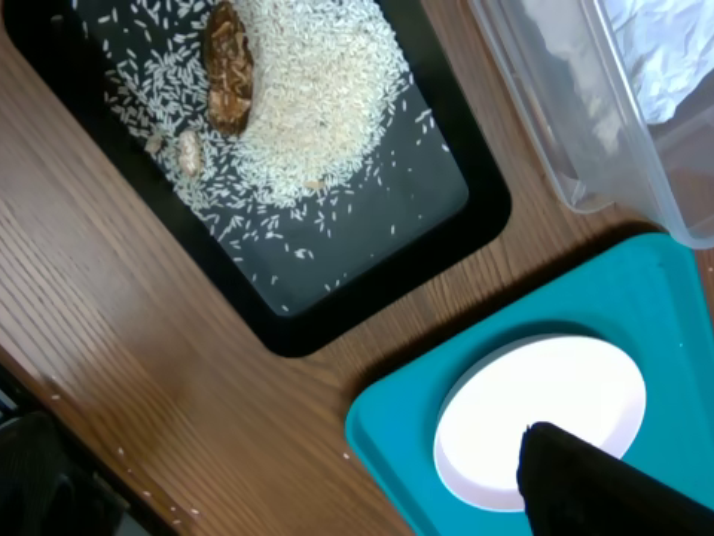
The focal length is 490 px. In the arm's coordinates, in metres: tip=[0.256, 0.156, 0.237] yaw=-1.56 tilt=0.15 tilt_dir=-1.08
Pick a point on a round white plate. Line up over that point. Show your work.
Round white plate: at (563, 380)
Where the gripper would land: (243, 182)
Gap right in the image ≈ 0.260 m
Gap up in the image ≈ -0.169 m
Image right, in the arm's axes = (cos(yaw), sin(yaw)) = (cos(-1.56), sin(-1.56)) = (0.011, -1.000)
Image up, in the arm's axes = (-sin(yaw), cos(yaw)) = (1.000, 0.011)
Move = gap right · image right + gap up · image up = 0.260 · (0.011, -1.000) + (-0.169) · (1.000, 0.011) = (-0.166, -0.262) m
Target = tip + move = (0.256, 0.156) + (-0.166, -0.262) = (0.090, -0.106) m
Distance to move = √((-0.166)² + (-0.262)²) = 0.310 m
Already lined up (within 0.02 m)? 0.310 ≥ 0.02, so no
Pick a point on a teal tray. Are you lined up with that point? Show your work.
Teal tray: at (628, 300)
Where the gripper would land: (243, 182)
Gap right in the image ≈ 0.307 m
Gap up in the image ≈ -0.100 m
Image right, in the arm's axes = (cos(yaw), sin(yaw)) = (cos(-1.56), sin(-1.56)) = (0.011, -1.000)
Image up, in the arm's axes = (-sin(yaw), cos(yaw)) = (1.000, 0.011)
Move = gap right · image right + gap up · image up = 0.307 · (0.011, -1.000) + (-0.100) · (1.000, 0.011) = (-0.097, -0.308) m
Target = tip + move = (0.256, 0.156) + (-0.097, -0.308) = (0.159, -0.152) m
Distance to move = √((-0.097)² + (-0.308)²) = 0.323 m
Lined up (within 0.02 m)? 0.323 ≥ 0.02, so no
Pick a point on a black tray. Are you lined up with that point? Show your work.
Black tray: at (444, 200)
Where the gripper would land: (243, 182)
Gap right in the image ≈ 0.138 m
Gap up in the image ≈ -0.014 m
Image right, in the arm's axes = (cos(yaw), sin(yaw)) = (cos(-1.56), sin(-1.56)) = (0.011, -1.000)
Image up, in the arm's axes = (-sin(yaw), cos(yaw)) = (1.000, 0.011)
Move = gap right · image right + gap up · image up = 0.138 · (0.011, -1.000) + (-0.014) · (1.000, 0.011) = (-0.012, -0.138) m
Target = tip + move = (0.256, 0.156) + (-0.012, -0.138) = (0.244, 0.018) m
Distance to move = √((-0.012)² + (-0.138)²) = 0.139 m
Lined up (within 0.02 m)? 0.139 ≥ 0.02, so no
